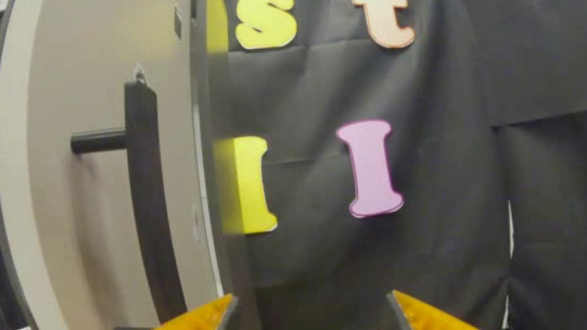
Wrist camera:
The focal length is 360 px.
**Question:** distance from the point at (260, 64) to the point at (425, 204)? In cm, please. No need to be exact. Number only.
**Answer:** 70

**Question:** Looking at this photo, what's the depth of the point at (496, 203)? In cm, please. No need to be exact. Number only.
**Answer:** 94

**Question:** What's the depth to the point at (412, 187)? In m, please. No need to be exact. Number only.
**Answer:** 0.97

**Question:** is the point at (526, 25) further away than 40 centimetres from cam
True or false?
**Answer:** true

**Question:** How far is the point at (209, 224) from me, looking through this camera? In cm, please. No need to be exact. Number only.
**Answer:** 46

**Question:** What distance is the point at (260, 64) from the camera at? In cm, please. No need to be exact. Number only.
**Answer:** 104

